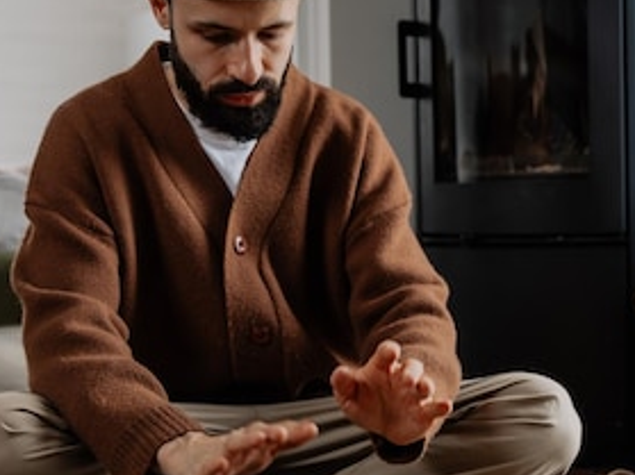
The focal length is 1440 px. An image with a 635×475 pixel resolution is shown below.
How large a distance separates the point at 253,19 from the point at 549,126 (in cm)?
113

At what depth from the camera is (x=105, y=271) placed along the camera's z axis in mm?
1721

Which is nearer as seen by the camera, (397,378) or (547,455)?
(397,378)

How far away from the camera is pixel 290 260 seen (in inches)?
72.0

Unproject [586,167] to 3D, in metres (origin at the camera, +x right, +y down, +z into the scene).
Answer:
(0.50, -0.13, 2.64)

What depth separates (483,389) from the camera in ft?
5.99

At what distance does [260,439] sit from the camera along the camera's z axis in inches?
50.1

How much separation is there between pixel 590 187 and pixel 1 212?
7.38 ft

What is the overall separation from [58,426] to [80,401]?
0.18 m

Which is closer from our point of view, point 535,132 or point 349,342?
point 349,342

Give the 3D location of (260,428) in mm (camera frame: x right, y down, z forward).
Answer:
(-50, 169, 1275)

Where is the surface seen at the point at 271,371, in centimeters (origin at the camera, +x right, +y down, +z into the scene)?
(-6, 17, 184)

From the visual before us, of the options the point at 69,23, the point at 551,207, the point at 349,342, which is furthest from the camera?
the point at 69,23

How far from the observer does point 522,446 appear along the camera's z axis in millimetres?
1791

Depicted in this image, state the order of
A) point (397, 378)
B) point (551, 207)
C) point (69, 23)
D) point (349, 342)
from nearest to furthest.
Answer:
point (397, 378)
point (349, 342)
point (551, 207)
point (69, 23)

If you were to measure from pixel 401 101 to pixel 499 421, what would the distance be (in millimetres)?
1616

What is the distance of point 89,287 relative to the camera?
170cm

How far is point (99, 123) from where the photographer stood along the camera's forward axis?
71.1 inches

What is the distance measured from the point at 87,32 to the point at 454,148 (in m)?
5.09

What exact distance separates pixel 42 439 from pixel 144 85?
18.0 inches

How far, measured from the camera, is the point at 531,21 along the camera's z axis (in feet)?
8.86

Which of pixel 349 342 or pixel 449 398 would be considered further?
pixel 349 342

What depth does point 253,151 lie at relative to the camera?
1.82 meters
